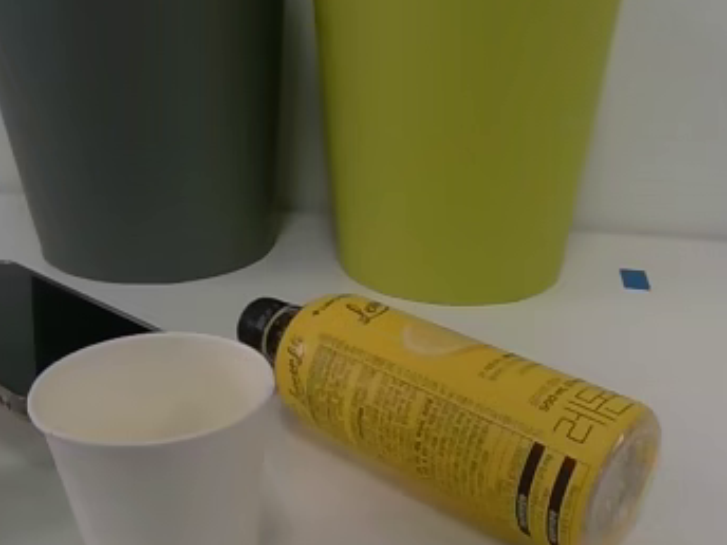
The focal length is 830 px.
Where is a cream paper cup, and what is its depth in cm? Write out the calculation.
Location: (159, 470)
Edges: (74, 518), (269, 437)
Size in pixels = sqrt((269 - 74)**2 + (518 - 437)**2) = 211 px
Actual size ~ 6.2 cm
Distance = focal length * actual size / size in pixels = 830 * 6.2 / 211 = 24.4 cm
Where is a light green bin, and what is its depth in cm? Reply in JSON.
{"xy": [463, 91], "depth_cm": 45.7}
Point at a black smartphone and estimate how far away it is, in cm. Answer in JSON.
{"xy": [34, 326], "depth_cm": 38.9}
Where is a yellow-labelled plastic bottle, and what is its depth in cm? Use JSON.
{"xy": [457, 425], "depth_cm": 31.4}
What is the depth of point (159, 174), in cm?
49.5
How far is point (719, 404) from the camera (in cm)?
44.1
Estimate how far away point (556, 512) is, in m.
0.293
